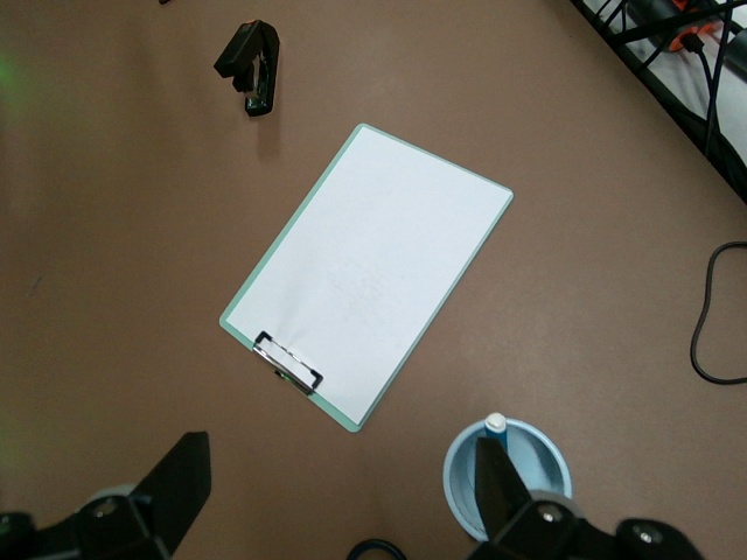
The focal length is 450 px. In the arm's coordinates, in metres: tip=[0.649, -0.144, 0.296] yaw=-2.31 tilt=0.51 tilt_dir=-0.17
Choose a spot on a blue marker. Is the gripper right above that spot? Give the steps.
Blue marker: pixel (496, 425)
Going straight down, the gripper lands at: (452, 433)
Gap right in the image ≈ 0.046 m
Gap up in the image ≈ 0.006 m
Image right, in the arm's axes = (cos(yaw), sin(yaw)) = (cos(-2.31), sin(-2.31)) = (-0.674, -0.739)
Image up, in the arm's axes = (-sin(yaw), cos(yaw)) = (0.739, -0.674)
Move = gap right * image right + gap up * image up = 0.046 * (-0.674, -0.739) + 0.006 * (0.739, -0.674) = (-0.027, -0.038) m
New position = tip + move = (0.649, -0.144) + (-0.027, -0.038) = (0.622, -0.182) m
Distance to move = sqrt((-0.027)^2 + (-0.038)^2) = 0.047 m
Lined up (within 0.02 m)? 0.047 >= 0.02, so no
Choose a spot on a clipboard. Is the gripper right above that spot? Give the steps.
Clipboard: pixel (341, 298)
Going straight down, the gripper lands at: (452, 433)
Gap right in the image ≈ -0.115 m
Gap up in the image ≈ 0.145 m
Image right, in the arm's axes = (cos(yaw), sin(yaw)) = (cos(-2.31), sin(-2.31)) = (-0.674, -0.739)
Image up, in the arm's axes = (-sin(yaw), cos(yaw)) = (0.739, -0.674)
Move = gap right * image right + gap up * image up = -0.115 * (-0.674, -0.739) + 0.145 * (0.739, -0.674) = (0.185, -0.013) m
New position = tip + move = (0.649, -0.144) + (0.185, -0.013) = (0.834, -0.157) m
Distance to move = sqrt(0.185^2 + (-0.013)^2) = 0.185 m
Lined up (within 0.02 m)? 0.185 >= 0.02, so no
